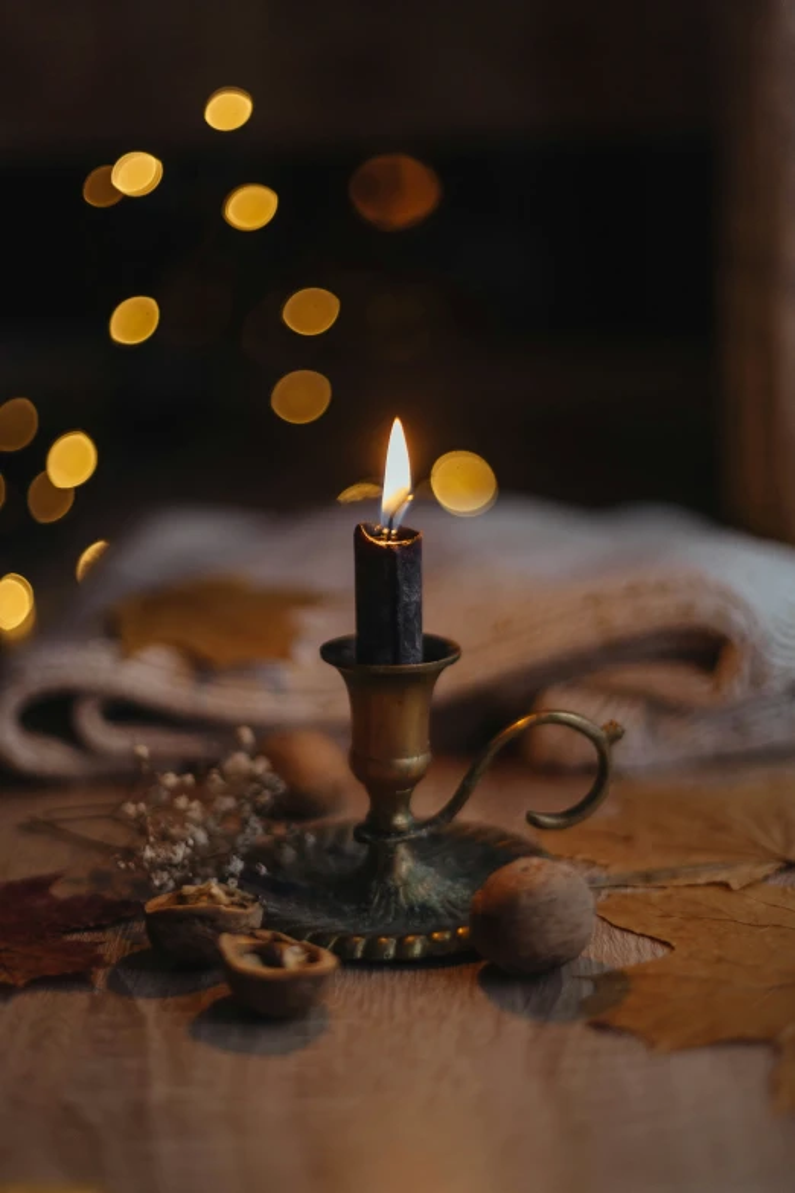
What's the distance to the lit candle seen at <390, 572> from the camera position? 650mm
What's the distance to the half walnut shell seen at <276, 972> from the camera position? 609mm
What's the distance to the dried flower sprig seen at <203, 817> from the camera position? 747mm
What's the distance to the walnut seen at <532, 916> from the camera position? 626mm
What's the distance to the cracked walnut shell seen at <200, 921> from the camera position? 642mm
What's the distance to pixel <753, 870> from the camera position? 715mm
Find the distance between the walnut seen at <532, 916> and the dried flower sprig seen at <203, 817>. 161mm
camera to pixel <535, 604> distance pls 860mm
